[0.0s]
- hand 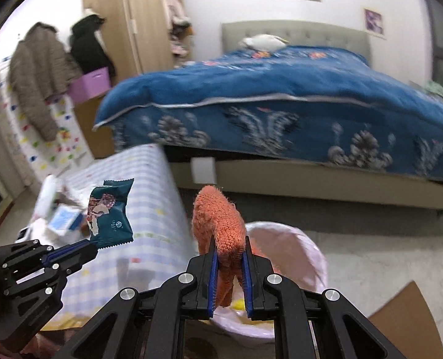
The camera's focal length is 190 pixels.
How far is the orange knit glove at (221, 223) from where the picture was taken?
116mm.
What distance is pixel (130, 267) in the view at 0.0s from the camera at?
223mm.
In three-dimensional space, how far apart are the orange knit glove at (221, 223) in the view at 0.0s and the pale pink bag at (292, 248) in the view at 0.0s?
366mm.
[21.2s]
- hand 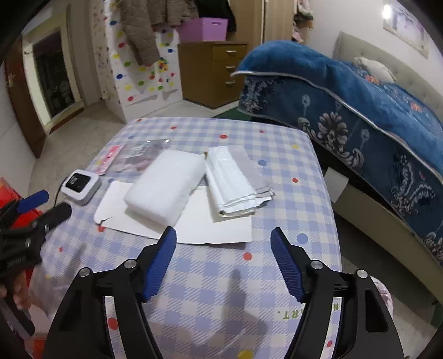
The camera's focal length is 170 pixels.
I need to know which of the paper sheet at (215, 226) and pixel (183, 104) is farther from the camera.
Pixel (183, 104).
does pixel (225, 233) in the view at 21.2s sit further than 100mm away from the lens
Yes.
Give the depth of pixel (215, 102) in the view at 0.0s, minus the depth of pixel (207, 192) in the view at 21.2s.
254mm.
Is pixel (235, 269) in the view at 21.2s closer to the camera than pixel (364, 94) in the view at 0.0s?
Yes.
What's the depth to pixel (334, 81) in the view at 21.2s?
284mm.
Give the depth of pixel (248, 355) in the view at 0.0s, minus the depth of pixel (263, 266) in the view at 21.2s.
208mm.
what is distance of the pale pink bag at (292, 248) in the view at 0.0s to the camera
410mm.
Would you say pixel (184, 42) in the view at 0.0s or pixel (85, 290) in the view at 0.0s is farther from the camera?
Pixel (184, 42) in the view at 0.0s.
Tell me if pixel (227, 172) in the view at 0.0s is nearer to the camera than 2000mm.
Yes.
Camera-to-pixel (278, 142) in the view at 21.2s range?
313mm.
